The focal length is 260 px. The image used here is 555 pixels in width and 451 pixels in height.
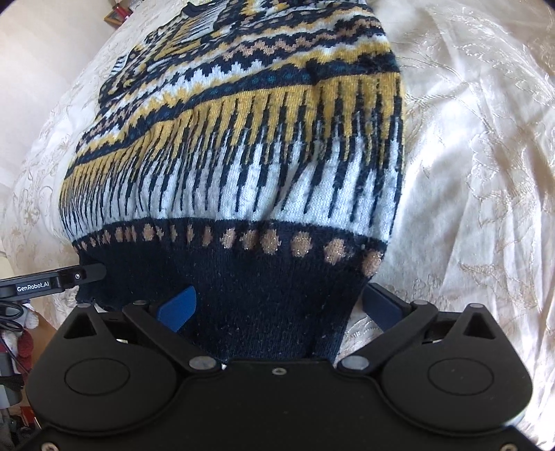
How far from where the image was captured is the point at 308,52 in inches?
5.81

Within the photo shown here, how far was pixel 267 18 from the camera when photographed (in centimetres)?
20.8

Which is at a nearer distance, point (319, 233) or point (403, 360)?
point (403, 360)

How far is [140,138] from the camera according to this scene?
0.209 meters

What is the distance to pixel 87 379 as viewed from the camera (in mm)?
40

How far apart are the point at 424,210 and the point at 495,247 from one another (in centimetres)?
4.2

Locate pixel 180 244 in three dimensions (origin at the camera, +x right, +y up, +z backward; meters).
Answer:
(-0.065, -0.010, -0.158)

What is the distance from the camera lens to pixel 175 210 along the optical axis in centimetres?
16.0

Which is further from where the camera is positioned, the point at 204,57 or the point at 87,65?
the point at 87,65

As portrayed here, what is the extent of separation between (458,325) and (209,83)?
0.737ft

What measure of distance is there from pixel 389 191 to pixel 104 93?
44.1 centimetres

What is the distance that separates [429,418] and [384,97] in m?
0.133

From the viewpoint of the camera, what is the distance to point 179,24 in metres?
0.316

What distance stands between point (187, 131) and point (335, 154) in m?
0.115

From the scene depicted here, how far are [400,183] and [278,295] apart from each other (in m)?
0.081

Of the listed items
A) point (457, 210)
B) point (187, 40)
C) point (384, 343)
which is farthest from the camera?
point (187, 40)

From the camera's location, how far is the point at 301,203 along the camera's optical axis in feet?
0.400

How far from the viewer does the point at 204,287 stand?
149mm

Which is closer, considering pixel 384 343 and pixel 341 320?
pixel 384 343

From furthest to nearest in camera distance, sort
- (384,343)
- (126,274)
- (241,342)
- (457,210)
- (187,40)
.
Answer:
(187,40), (126,274), (241,342), (457,210), (384,343)

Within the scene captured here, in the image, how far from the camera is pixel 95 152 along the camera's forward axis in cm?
23.3

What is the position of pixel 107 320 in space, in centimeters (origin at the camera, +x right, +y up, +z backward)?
(-6.2, -3.3, -7.3)

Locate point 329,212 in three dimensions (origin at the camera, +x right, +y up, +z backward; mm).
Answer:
(23, 7, -118)
